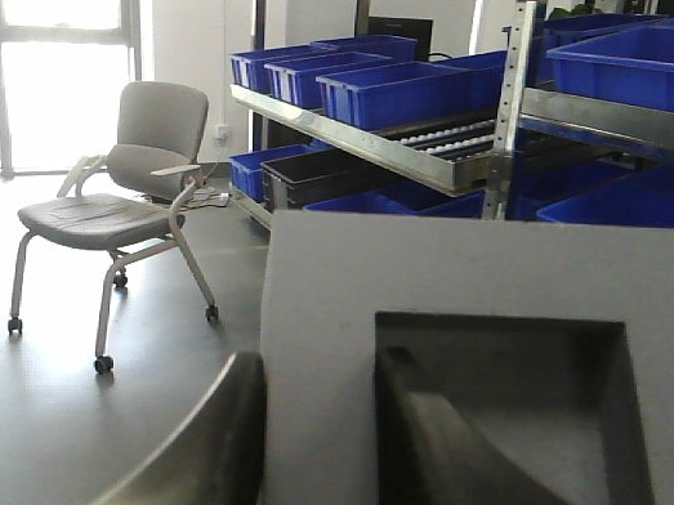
The depth of the spot at (346,54) is 2852 mm.
Of the two, the spot at (612,144) and the spot at (646,438), the one nearest the camera is the spot at (646,438).
Seen from the camera, the spot at (585,421) lies at a depth of 128 mm.
Comparing the spot at (526,323) with the spot at (432,442), the nearer to the camera is the spot at (432,442).
Measured from the camera, the spot at (72,277) is 2678 mm away.
